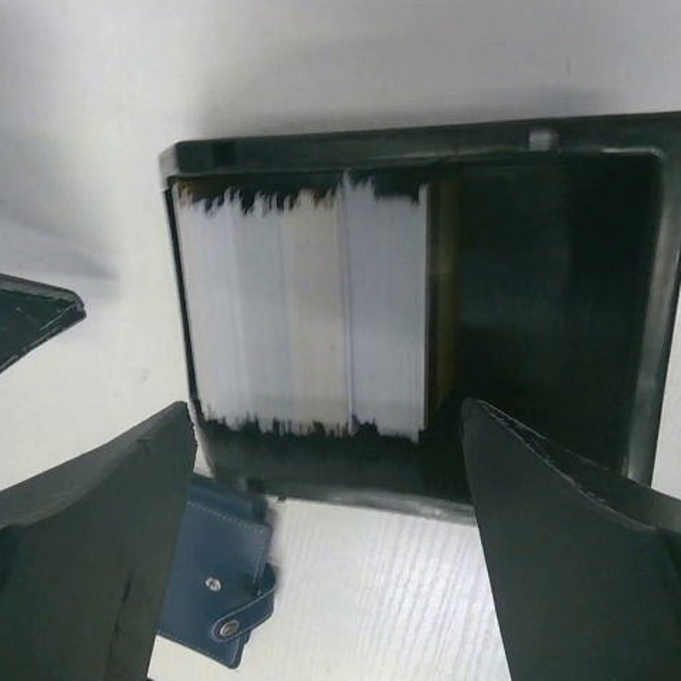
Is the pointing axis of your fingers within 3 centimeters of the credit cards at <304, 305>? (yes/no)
yes
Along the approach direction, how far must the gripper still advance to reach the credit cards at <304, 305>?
4.5 centimeters
